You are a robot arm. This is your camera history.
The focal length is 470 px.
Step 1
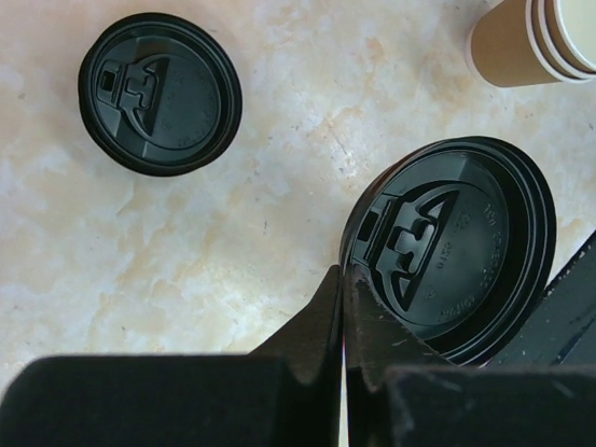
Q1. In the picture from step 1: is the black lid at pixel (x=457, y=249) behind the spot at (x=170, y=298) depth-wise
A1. nope

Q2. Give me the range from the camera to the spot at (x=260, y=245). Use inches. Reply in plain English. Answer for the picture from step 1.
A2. Measured from the camera, the spot at (x=260, y=245) is 14.0 inches away.

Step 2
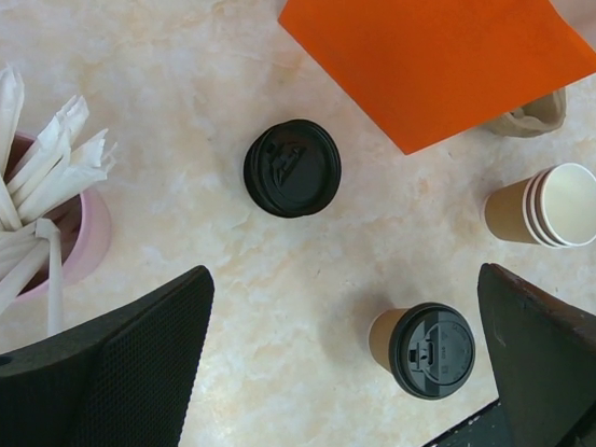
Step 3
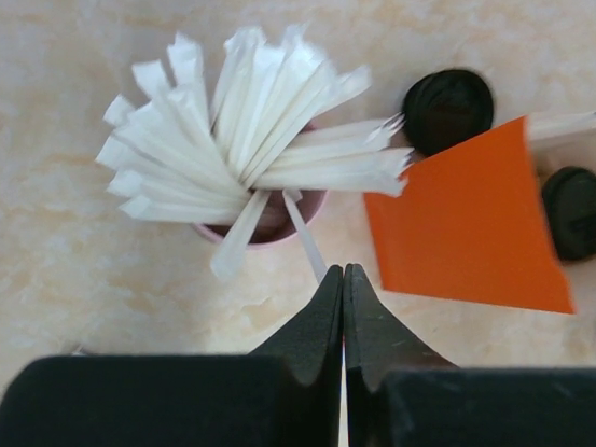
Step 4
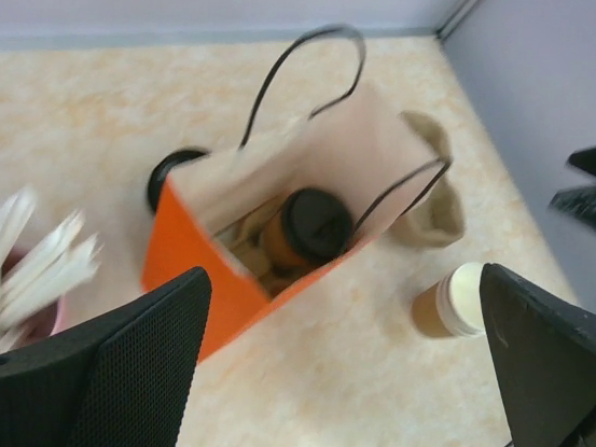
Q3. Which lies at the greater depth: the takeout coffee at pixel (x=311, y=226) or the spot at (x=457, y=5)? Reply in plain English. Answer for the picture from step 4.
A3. In terms of distance to the camera, between the takeout coffee at pixel (x=311, y=226) and the spot at (x=457, y=5) the larger belongs to the spot at (x=457, y=5).

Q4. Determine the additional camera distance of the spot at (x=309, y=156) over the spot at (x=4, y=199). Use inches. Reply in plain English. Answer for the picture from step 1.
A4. The range offset of the spot at (x=309, y=156) beyond the spot at (x=4, y=199) is 1.9 inches.

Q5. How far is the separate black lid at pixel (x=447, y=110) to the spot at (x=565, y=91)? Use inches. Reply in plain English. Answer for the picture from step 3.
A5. As the crow flies, the separate black lid at pixel (x=447, y=110) to the spot at (x=565, y=91) is 8.3 inches.

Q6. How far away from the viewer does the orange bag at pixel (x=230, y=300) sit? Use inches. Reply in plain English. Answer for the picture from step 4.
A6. The distance between the lens and the orange bag at pixel (x=230, y=300) is 13.6 inches.

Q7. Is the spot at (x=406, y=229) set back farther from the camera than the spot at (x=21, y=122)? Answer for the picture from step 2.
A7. yep

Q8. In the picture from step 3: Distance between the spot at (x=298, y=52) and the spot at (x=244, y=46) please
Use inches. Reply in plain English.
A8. A straight line from the spot at (x=298, y=52) to the spot at (x=244, y=46) would be 1.1 inches long.

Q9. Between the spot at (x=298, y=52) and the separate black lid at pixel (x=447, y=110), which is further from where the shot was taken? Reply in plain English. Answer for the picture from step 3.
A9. Of the pair the separate black lid at pixel (x=447, y=110) and the spot at (x=298, y=52), the one farther out is the separate black lid at pixel (x=447, y=110).

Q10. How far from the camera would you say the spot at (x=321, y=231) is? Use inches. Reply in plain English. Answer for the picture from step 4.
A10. The image puts the spot at (x=321, y=231) at a depth of 20.1 inches.

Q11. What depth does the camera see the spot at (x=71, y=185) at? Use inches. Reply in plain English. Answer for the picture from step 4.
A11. The z-distance from the camera to the spot at (x=71, y=185) is 22.0 inches.

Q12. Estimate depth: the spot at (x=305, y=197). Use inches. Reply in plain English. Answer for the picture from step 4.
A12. The scene depth at the spot at (x=305, y=197) is 20.3 inches.

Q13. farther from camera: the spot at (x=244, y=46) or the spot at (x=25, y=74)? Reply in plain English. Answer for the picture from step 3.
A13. Of the spot at (x=244, y=46) and the spot at (x=25, y=74), the camera is farther from the spot at (x=25, y=74).

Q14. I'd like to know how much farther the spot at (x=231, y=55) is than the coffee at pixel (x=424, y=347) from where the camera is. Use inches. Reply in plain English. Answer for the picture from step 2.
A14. Relative to the camera, the spot at (x=231, y=55) is deeper than the coffee at pixel (x=424, y=347) by 2.9 inches.

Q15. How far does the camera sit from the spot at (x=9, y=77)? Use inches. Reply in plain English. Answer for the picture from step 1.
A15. The camera sees the spot at (x=9, y=77) at a depth of 12.1 inches.

